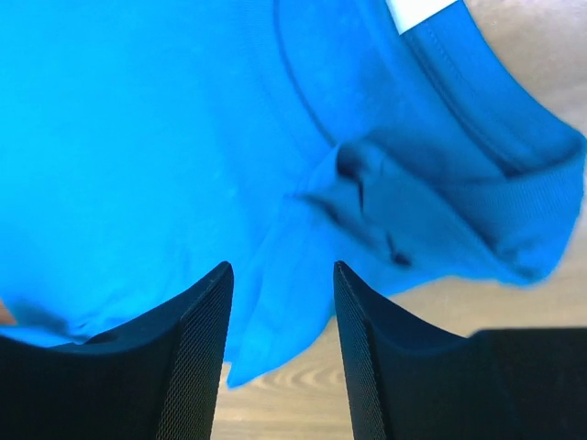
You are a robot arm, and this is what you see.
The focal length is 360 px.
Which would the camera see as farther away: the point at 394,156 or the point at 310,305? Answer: The farther one is the point at 310,305.
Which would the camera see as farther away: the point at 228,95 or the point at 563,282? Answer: The farther one is the point at 228,95.
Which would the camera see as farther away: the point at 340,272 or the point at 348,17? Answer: The farther one is the point at 348,17.
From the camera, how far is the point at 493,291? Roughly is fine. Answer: It's 0.18 m away.
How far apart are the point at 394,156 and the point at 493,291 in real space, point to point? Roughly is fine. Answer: 0.08 m
